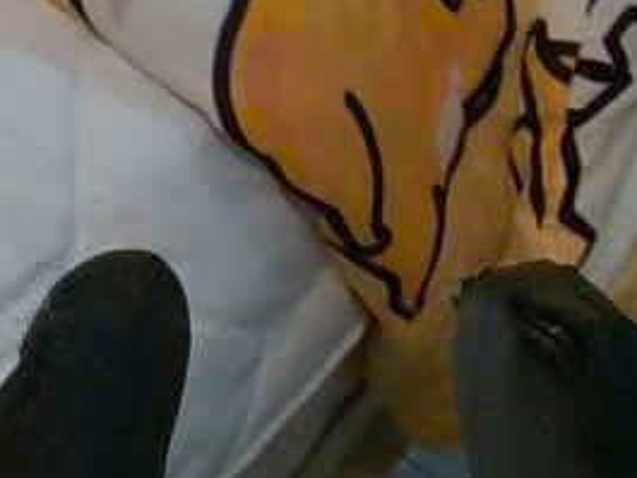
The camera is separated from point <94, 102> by 0.32 meters.
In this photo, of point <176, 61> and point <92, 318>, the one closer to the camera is point <92, 318>.
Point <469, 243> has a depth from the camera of 0.39 meters.
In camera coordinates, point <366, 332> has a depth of 0.44 meters.
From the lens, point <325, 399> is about 0.46 meters away.
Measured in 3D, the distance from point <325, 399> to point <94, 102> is 0.20 meters.
